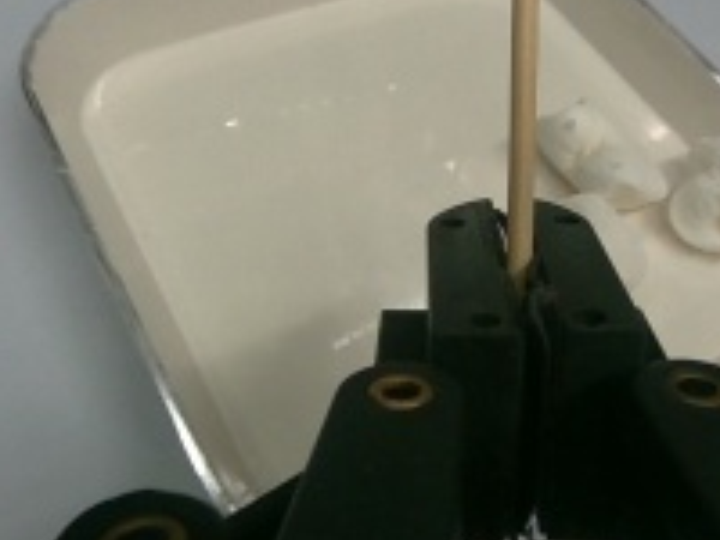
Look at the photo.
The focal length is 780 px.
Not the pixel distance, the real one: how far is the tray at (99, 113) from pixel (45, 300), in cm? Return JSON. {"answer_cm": 5.0}
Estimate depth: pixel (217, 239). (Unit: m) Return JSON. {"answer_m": 0.173}
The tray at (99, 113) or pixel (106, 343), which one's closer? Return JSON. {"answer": "pixel (106, 343)"}
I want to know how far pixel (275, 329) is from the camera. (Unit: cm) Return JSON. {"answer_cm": 16.2}
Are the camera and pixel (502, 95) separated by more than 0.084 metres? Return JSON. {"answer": true}
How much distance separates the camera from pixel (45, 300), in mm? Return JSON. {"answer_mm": 164}
